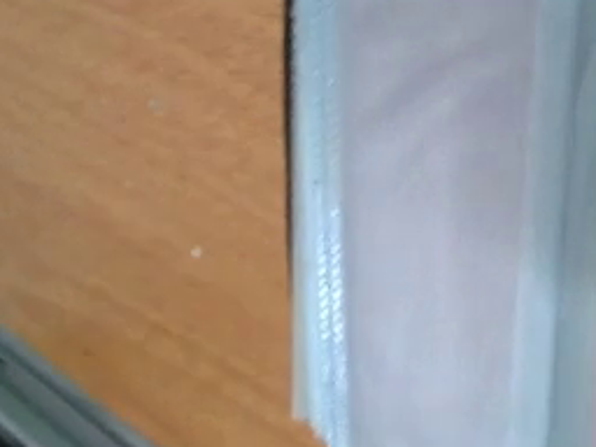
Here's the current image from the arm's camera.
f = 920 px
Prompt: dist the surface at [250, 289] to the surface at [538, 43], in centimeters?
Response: 10.3

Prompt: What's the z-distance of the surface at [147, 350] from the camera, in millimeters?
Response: 244

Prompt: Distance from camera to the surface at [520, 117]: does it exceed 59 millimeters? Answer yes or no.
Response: Yes

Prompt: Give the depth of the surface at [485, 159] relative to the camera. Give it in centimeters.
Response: 13.1

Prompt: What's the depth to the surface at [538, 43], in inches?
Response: 4.7

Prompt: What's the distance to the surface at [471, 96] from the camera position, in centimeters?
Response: 13.0

